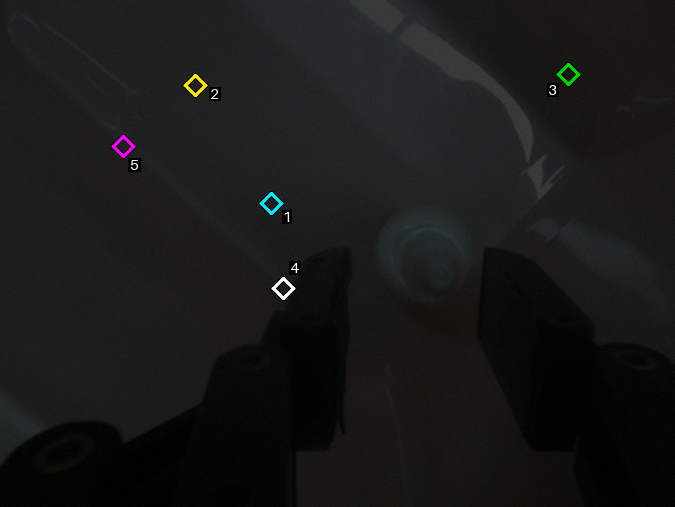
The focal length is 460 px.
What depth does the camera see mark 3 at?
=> approx. 17.1 centimetres
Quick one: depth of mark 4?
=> approx. 19.5 centimetres
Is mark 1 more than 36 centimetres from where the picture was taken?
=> nope
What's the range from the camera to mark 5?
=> approx. 18.9 centimetres
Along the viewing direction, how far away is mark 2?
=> approx. 18.4 centimetres
